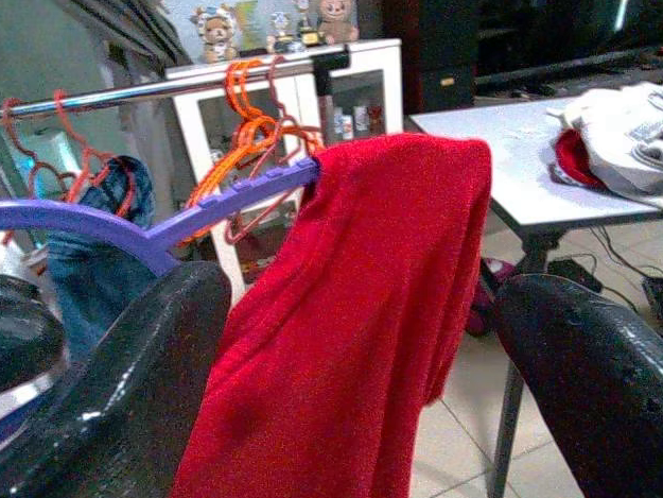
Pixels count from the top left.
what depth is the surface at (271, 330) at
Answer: 15.1 cm
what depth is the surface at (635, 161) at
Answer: 54.4 cm
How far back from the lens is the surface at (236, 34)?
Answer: 145.5 cm
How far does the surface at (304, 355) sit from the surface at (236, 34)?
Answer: 154.4 cm
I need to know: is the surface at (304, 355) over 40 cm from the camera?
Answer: no
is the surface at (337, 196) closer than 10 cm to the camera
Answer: no
